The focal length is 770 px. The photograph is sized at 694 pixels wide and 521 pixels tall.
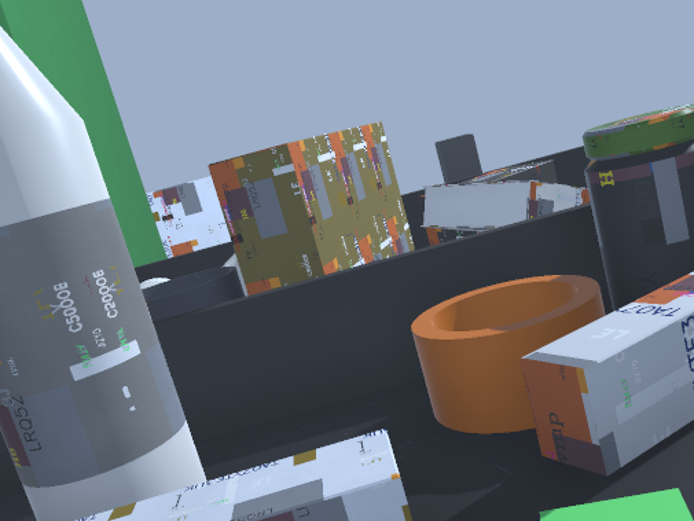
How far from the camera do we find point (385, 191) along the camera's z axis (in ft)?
2.12

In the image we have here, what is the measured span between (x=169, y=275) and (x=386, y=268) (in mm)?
447

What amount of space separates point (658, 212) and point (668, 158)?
0.086ft

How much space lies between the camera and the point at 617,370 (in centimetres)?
28.8

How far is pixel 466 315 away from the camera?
42.4 cm

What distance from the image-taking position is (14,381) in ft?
1.07

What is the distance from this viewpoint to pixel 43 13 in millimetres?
1915

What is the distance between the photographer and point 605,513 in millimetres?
255

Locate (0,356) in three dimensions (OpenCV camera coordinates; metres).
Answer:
(-0.142, 0.040, 0.325)

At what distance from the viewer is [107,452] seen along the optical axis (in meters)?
0.33

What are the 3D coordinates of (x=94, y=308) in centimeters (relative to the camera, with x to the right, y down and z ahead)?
(-10.6, 2.0, 33.1)

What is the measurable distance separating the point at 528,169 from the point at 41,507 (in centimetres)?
52.6

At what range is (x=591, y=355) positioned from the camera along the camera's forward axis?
29.1 cm
